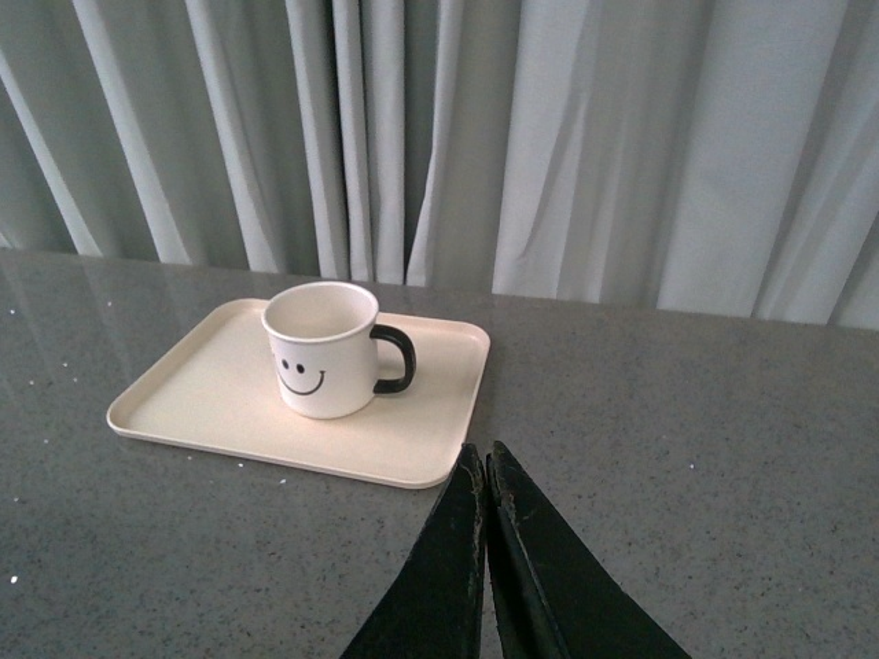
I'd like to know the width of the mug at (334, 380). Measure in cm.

10

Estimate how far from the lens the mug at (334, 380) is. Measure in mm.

440

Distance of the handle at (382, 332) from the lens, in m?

0.45

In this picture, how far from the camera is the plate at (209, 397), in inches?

19

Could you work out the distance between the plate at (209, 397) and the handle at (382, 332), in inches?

7

